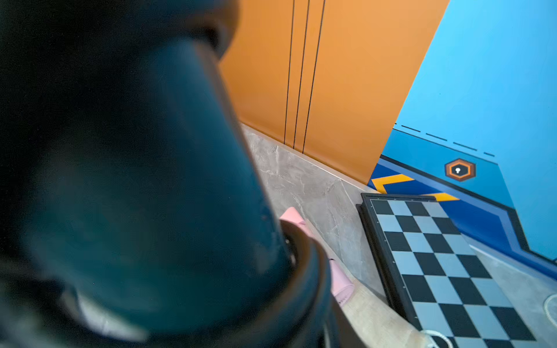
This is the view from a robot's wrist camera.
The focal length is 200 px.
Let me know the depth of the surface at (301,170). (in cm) 52.8 cm
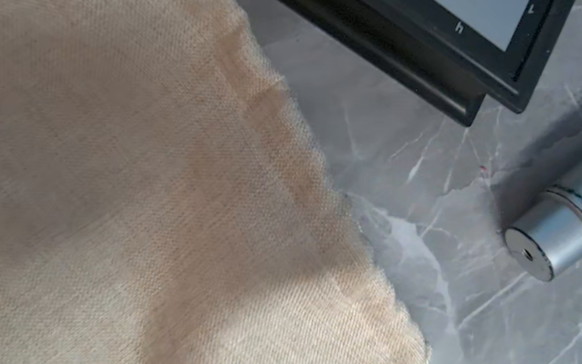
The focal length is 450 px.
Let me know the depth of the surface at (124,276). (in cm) 17.0 cm
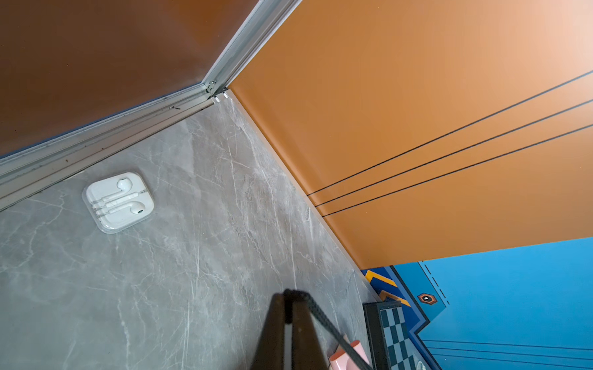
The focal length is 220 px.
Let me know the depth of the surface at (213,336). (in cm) 30.5 cm
